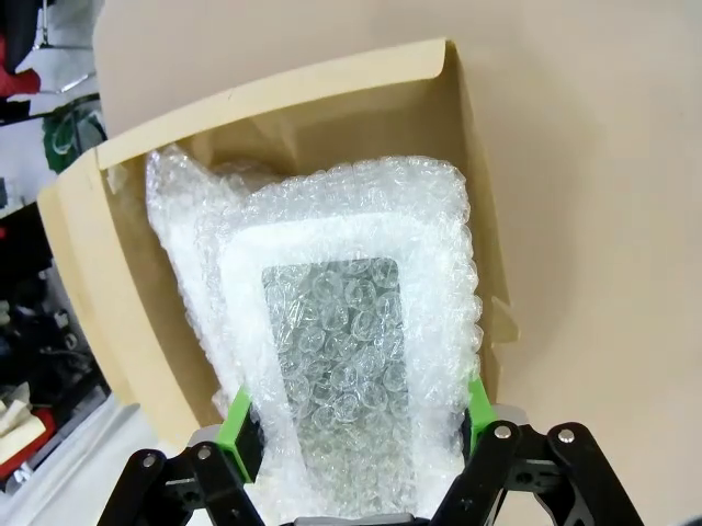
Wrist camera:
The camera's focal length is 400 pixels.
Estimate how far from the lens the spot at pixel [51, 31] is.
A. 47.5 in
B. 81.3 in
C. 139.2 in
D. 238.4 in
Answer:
A
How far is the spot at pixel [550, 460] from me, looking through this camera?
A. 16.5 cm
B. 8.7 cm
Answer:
B
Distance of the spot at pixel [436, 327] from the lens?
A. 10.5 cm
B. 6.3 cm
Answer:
A
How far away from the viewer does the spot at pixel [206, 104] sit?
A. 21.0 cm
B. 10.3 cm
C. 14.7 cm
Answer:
C
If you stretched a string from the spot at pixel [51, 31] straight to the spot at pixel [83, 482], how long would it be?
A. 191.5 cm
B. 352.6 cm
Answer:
A
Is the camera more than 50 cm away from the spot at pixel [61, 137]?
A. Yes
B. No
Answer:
A
